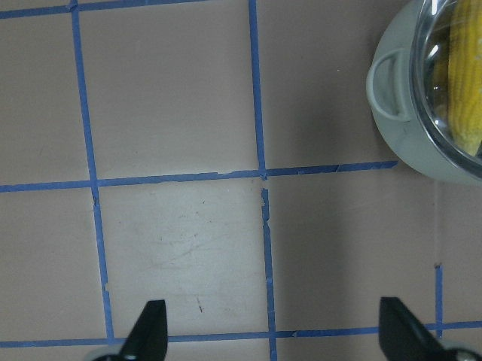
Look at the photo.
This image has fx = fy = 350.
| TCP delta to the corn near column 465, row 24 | right: 225 mm, up: 202 mm, forward: 240 mm |
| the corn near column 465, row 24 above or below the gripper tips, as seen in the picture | above |
